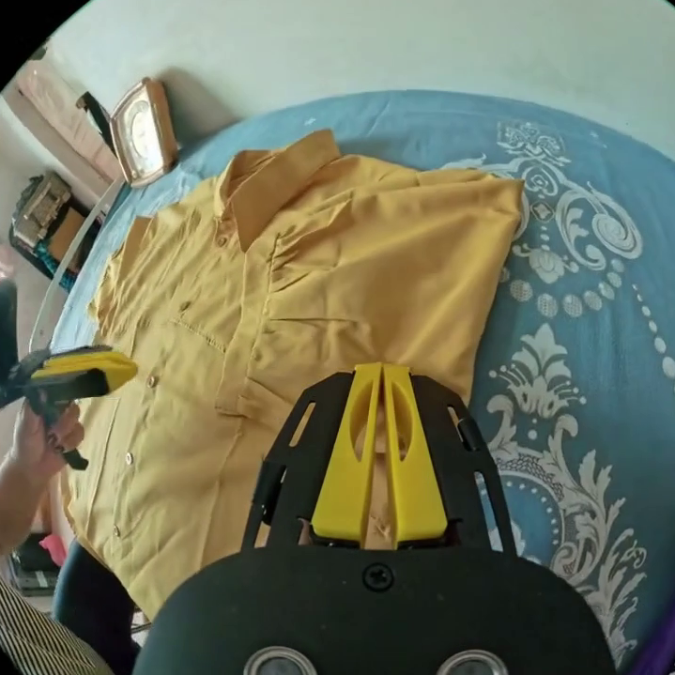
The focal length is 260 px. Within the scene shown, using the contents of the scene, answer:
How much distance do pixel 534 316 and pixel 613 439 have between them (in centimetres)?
12.2

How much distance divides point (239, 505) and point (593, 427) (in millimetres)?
308

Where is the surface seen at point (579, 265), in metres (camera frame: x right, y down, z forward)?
(0.224, -0.080, 0.180)

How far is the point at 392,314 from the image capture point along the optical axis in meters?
0.216

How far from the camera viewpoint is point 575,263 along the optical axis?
18.2 cm

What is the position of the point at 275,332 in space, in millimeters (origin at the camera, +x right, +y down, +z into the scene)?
(-58, -5, 246)

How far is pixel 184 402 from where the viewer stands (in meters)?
0.277

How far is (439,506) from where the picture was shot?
0.182 ft

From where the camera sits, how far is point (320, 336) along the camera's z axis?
0.748ft

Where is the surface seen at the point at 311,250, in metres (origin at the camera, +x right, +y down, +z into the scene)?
(-0.029, -0.093, 0.277)

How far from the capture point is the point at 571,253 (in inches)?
7.35

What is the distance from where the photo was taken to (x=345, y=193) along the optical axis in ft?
0.915

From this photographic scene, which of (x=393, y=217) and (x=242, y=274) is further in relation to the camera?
(x=242, y=274)

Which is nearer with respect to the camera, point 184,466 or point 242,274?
point 184,466

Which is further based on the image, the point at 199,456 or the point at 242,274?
the point at 242,274

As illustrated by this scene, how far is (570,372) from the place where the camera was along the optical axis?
5.95 inches

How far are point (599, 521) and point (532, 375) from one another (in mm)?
131

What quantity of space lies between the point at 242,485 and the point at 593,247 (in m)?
0.416

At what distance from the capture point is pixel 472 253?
0.213 metres

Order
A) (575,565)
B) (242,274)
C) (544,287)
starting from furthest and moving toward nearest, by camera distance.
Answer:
(242,274), (544,287), (575,565)

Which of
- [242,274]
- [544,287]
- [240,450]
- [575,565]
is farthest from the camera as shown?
[242,274]

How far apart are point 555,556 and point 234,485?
27.7 cm

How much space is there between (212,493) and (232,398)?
0.325ft
